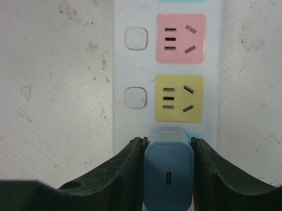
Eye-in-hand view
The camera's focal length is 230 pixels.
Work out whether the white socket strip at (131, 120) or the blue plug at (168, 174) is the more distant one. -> the white socket strip
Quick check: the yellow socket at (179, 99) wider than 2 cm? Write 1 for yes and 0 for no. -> 1
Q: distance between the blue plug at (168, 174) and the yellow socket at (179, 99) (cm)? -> roughly 6.1 cm
